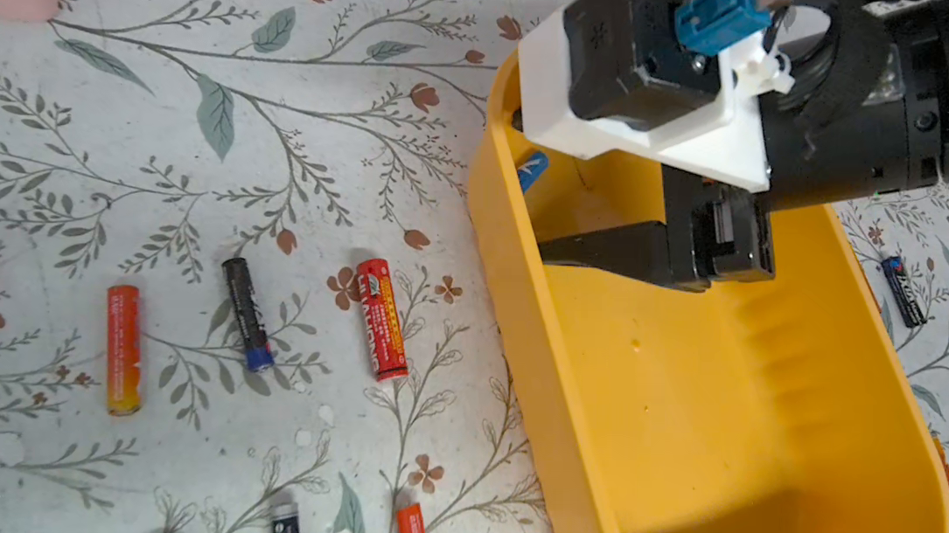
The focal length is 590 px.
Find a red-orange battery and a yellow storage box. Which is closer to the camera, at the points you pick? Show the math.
Red-orange battery: at (376, 273), depth ≈ 24.5 cm
Yellow storage box: at (731, 447), depth ≈ 28.5 cm
Depths: 24.5 < 28.5
Answer: red-orange battery
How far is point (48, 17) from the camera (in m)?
0.24
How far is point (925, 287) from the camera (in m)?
0.38
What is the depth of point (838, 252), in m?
0.28
